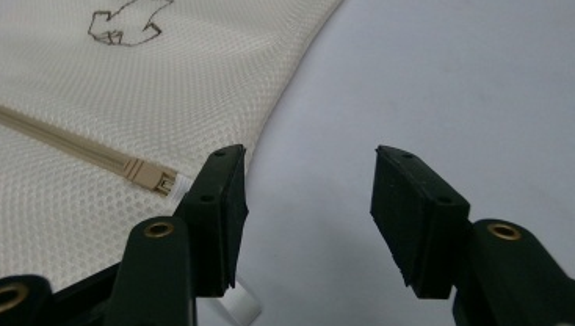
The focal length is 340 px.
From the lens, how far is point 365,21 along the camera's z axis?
253mm

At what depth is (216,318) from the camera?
13.7 cm

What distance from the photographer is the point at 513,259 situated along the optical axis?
0.201ft

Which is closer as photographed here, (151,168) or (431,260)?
(431,260)

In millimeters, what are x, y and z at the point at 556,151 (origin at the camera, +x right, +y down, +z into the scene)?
(145, -6, 185)

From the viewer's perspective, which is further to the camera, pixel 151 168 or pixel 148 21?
pixel 148 21

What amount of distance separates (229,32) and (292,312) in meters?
0.191

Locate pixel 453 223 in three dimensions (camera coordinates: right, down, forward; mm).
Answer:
(35, 13, 73)

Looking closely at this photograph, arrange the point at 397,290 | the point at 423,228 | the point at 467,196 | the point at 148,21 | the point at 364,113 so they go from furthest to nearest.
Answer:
the point at 148,21 → the point at 364,113 → the point at 467,196 → the point at 397,290 → the point at 423,228

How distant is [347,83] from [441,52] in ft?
0.243

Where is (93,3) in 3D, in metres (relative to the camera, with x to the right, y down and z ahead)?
(-0.154, -0.126, 0.263)

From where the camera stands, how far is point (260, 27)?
9.71 inches

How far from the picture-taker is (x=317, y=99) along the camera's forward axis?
0.207 meters

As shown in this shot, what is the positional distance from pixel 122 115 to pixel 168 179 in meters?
0.058

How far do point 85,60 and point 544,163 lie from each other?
28.5cm

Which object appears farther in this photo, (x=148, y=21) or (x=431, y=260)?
(x=148, y=21)

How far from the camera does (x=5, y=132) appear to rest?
18.2cm

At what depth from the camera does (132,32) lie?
0.244m

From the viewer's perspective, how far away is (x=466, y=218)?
0.073m

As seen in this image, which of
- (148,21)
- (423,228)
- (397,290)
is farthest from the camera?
(148,21)

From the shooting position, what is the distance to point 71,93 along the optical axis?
0.671 ft

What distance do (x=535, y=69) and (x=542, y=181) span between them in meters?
0.090
